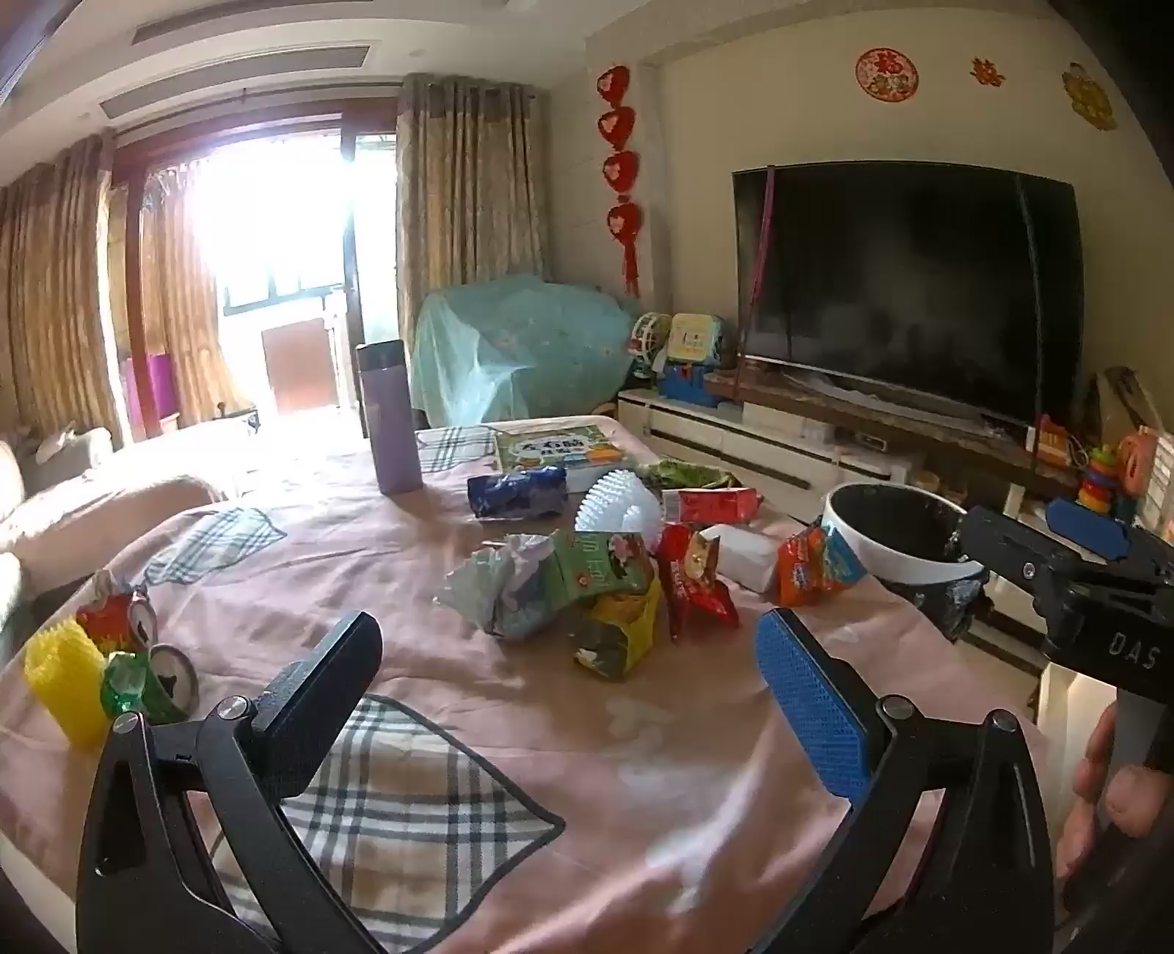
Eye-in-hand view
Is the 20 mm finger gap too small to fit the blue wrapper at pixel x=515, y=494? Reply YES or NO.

YES

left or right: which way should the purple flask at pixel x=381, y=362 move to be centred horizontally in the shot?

Right

